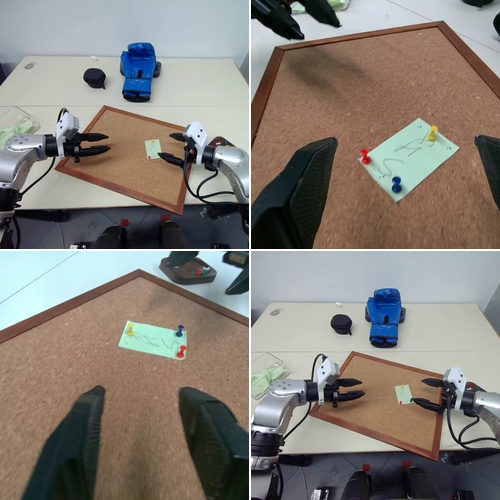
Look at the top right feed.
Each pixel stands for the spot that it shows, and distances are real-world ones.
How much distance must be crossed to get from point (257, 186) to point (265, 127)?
2.79 inches

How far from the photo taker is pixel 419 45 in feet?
1.003

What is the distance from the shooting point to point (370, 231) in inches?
5.52

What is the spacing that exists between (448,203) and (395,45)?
24.9 centimetres

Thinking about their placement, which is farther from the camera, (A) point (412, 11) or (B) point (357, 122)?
(A) point (412, 11)

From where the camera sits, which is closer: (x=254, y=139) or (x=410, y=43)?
(x=254, y=139)

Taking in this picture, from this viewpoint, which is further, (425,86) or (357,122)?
(425,86)

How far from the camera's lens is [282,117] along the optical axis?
23.1 centimetres

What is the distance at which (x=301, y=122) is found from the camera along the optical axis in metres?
0.221

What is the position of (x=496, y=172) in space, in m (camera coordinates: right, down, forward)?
(0.050, 0.020, 0.081)

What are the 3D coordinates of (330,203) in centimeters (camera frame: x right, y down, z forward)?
(-3.4, 6.1, 15.7)

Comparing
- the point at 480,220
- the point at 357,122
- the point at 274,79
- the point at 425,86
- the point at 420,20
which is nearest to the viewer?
the point at 480,220

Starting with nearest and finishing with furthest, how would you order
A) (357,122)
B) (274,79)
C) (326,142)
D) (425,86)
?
(326,142) → (357,122) → (425,86) → (274,79)

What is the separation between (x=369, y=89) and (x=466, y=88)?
0.113 meters

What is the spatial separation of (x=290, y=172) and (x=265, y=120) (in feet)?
0.619

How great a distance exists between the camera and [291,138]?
20.8cm

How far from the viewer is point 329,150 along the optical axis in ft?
0.298

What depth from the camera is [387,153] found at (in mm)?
182

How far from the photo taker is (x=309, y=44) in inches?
13.67

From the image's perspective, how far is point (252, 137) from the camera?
0.710 ft

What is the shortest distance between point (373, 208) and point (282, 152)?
10.4cm

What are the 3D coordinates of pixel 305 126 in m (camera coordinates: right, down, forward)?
(-0.073, 0.003, 0.216)

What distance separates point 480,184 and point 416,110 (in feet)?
0.312
